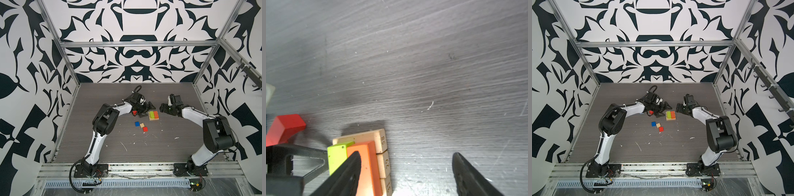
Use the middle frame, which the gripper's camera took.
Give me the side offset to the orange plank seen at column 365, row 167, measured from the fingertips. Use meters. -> left: 0.029 m
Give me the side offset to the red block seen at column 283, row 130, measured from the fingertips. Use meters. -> left: 0.184 m
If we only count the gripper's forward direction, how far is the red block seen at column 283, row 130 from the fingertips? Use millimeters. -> about 76 mm
